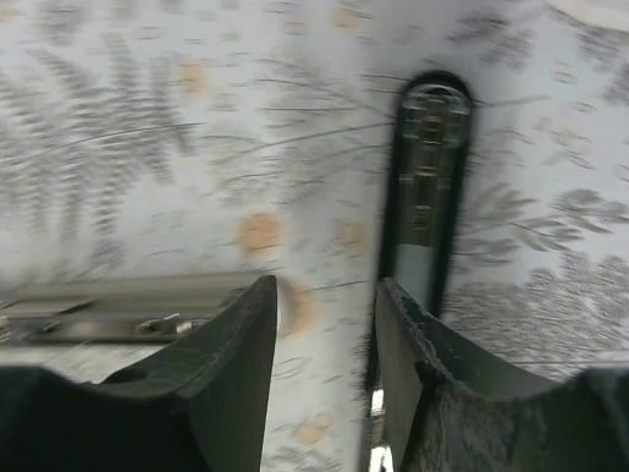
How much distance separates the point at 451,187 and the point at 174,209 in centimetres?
13.4

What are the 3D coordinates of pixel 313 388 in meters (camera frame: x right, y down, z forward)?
(-0.001, 0.077, 0.242)

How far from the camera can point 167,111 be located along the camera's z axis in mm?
233

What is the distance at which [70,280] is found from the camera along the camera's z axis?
10.19 inches

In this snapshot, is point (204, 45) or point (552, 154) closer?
point (552, 154)

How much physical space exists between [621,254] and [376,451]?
146mm

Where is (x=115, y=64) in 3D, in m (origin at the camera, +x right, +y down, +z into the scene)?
(-0.097, -0.084, 0.234)

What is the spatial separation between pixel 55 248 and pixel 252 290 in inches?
6.99

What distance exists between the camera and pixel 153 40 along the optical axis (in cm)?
22.8

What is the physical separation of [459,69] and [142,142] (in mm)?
154

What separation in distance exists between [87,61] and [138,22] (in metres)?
0.033

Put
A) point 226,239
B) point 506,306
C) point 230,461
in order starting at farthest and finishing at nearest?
point 226,239
point 506,306
point 230,461

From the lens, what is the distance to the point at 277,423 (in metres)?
0.249

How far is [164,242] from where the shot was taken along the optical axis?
245mm

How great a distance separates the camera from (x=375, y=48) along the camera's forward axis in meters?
0.210

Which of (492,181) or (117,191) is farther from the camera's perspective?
(117,191)

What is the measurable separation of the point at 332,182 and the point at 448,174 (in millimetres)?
53

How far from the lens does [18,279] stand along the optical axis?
0.265 m

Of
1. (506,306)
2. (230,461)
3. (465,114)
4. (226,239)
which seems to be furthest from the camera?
(226,239)

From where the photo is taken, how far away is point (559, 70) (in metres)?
0.197

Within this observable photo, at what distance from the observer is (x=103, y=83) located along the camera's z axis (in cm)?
23.7

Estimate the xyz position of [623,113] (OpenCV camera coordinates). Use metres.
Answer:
(0.130, -0.052, 0.195)

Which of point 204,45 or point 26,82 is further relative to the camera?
point 26,82
